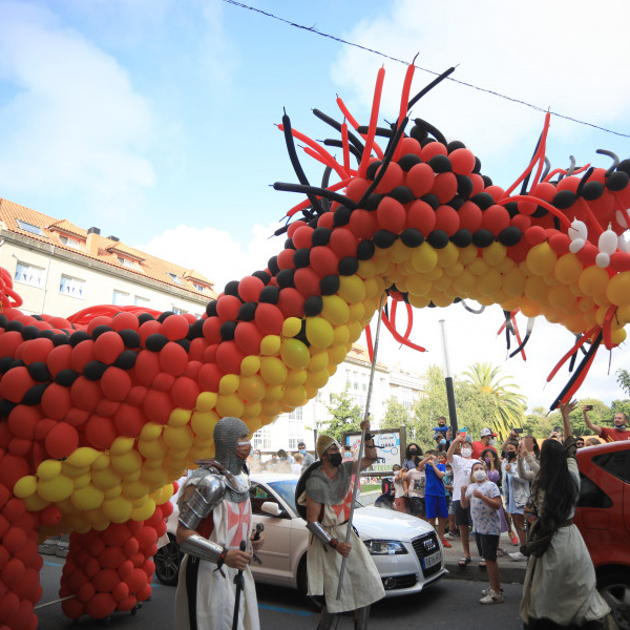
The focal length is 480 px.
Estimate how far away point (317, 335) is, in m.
3.54
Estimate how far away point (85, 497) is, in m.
3.81
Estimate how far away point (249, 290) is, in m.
3.70
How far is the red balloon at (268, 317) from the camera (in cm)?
352.9
